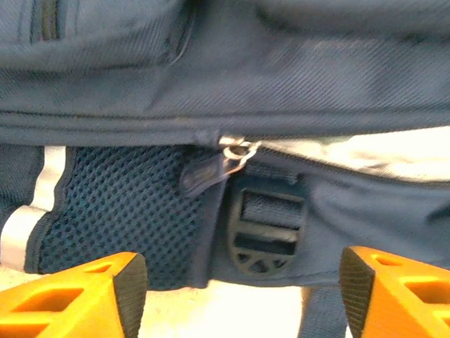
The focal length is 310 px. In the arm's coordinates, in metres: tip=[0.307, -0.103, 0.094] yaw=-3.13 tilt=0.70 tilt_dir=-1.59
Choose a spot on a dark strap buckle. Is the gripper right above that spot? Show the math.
Dark strap buckle: pixel (264, 227)
Spot straight below the gripper: (236, 251)
Offset right in the image ≈ 0.012 m
Offset up in the image ≈ 0.011 m
Image right, in the arm's axes = (cos(yaw), sin(yaw)) = (cos(-3.13), sin(-3.13)) = (-1.000, -0.012)
Image up, in the arm's axes = (-sin(yaw), cos(yaw)) = (0.012, -1.000)
Move = offset right · image right + offset up · image up = 0.012 · (-1.000, -0.012) + 0.011 · (0.012, -1.000) = (-0.012, -0.011) m
Goal = tip + move = (0.307, -0.103) + (-0.012, -0.011) = (0.295, -0.114) m
Length of the move = √((-0.012)² + (-0.011)²) = 0.016 m
Lined up (within 0.02 m)? 0.016 < 0.02, so yes
